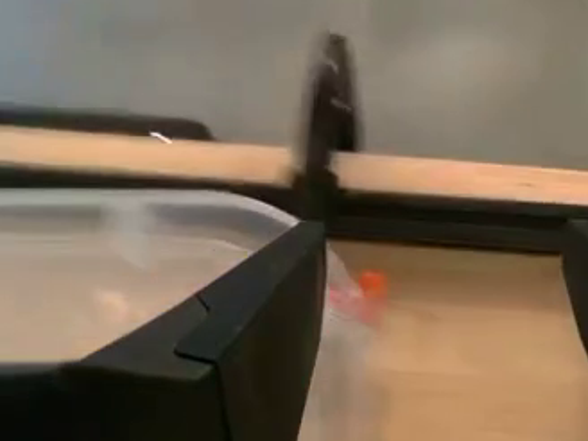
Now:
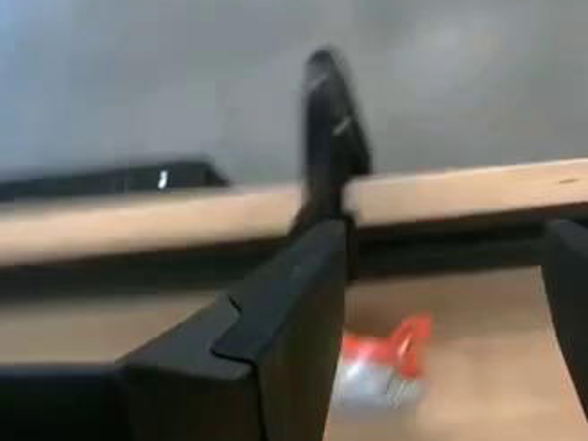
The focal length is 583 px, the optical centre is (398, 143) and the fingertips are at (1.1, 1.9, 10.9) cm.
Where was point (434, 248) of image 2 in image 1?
[403, 220]
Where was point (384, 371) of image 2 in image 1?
[338, 316]
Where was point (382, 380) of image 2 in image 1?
[336, 323]
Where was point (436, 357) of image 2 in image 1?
[390, 312]
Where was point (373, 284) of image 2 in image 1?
[345, 241]
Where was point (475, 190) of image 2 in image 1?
[447, 179]
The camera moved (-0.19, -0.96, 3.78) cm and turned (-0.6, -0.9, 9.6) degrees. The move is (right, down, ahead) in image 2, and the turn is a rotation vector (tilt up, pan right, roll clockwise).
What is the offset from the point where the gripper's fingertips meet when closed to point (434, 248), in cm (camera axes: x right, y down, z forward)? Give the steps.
Match in image 1: (403, 220)
Lens distortion: small
Corrected for the turn = (403, 220) rotated by (0.6, 0.9, -9.6) degrees = (424, 211)
Disparity in y = 211 - 248 = -37 px
Pixels from centre = 211 - 143 = 68 px
Depth = (focal length × move down - pixels from centre × move ahead) / disparity = (583 × (-0.96) - 68 × 3.78) / (-37) = (-559.68 - 257.04) / (-37) = -816.72 / (-37) = 22.1 cm
Right of the camera = (x - centre x) × depth / focal length = (434 - 398) × 22.1 / 583 = 1.4 cm
Down from the camera = (y - centre y) × depth / focal length = (248 - 143) × 22.1 / 583 = 4.0 cm
Offset = (right, down, depth) - fingertips = (1.4, 4.0, 22.1) - (1.1, 1.9, 10.9) = (0.3, 2.1, 11.2) cm
Between the fingers? no
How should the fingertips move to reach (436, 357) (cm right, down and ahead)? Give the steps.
Match in image 1: (390, 312)
Lens distortion: small
Corrected for the turn = (390, 312) rotated by (0.6, 0.9, -9.6) degrees = (427, 304)
Disparity in y = 304 - 357 = -53 px
Pixels from centre = 304 - 143 = 161 px
Depth = (focal length × move down - pixels from centre × move ahead) / disparity = (583 × (-0.96) - 161 × 3.78) / (-53) = (-559.68 - 608.58) / (-53) = -1168.26 / (-53) = 22.0 cm
Right of the camera = (x - centre x) × depth / focal length = (436 - 398) × 22.0 / 583 = 1.4 cm
Down from the camera = (y - centre y) × depth / focal length = (357 - 143) × 22.0 / 583 = 8.1 cm
Offset = (right, down, depth) - fingertips = (1.4, 8.1, 22.0) - (1.1, 1.9, 10.9) = (0.3, 6.2, 11.1) cm
Between the fingers? no
